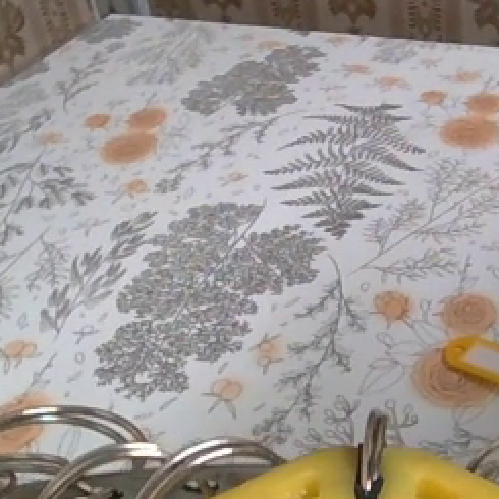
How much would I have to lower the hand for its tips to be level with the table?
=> 198 millimetres
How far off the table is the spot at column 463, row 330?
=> 0 millimetres
